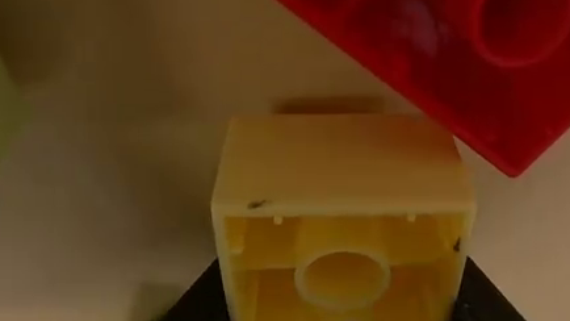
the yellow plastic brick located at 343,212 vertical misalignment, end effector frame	1.2in up.
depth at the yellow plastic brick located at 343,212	2.5in.
